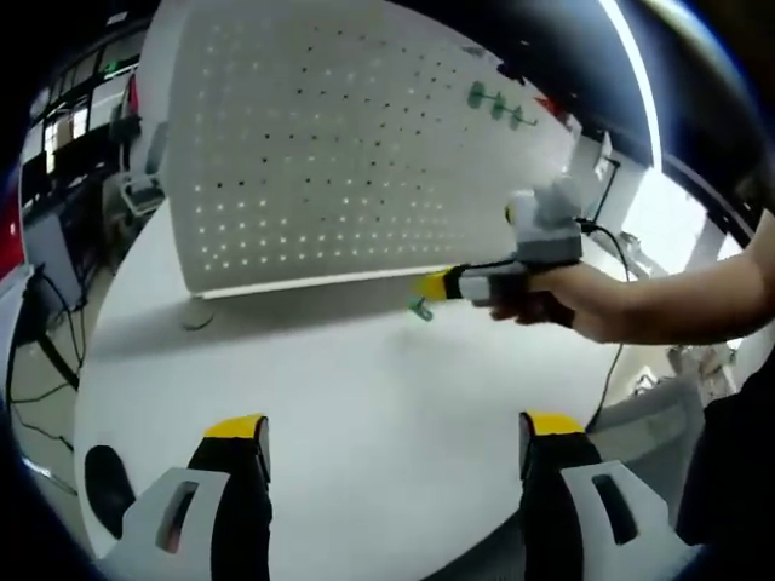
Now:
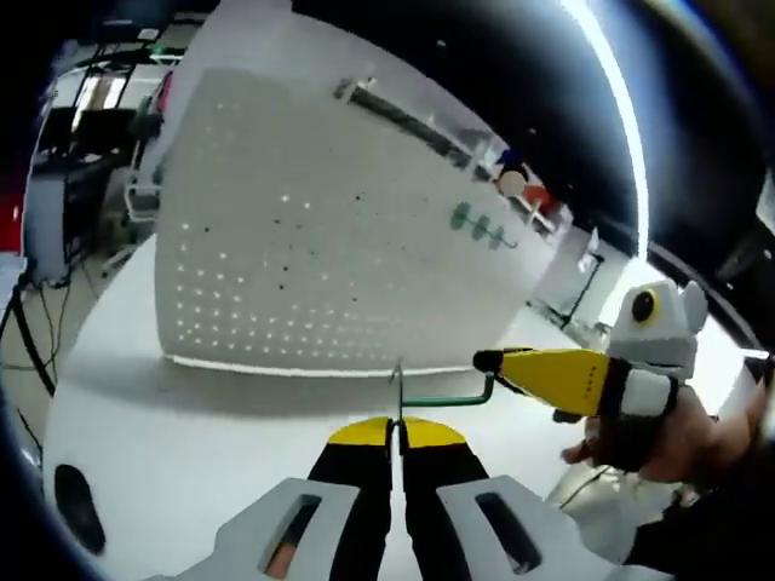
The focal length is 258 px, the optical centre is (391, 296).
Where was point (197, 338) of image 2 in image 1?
[225, 261]
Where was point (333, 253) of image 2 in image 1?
[357, 136]
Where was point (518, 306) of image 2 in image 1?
hidden
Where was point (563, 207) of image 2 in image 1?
[570, 117]
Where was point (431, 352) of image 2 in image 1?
[470, 242]
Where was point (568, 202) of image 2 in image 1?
[574, 112]
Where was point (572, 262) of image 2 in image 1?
[589, 168]
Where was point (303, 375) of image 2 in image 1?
[343, 281]
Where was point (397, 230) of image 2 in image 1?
[418, 108]
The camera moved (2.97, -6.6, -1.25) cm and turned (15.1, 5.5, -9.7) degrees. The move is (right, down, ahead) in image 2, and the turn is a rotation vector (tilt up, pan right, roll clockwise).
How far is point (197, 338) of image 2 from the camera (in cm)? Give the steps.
In image 1: (225, 261)
Lens distortion: too large to triangulate
Estimated depth ≈ 27.0 cm
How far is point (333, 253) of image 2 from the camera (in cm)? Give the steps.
In image 1: (357, 136)
Lens distortion: too large to triangulate
Estimated depth ≈ 29.9 cm
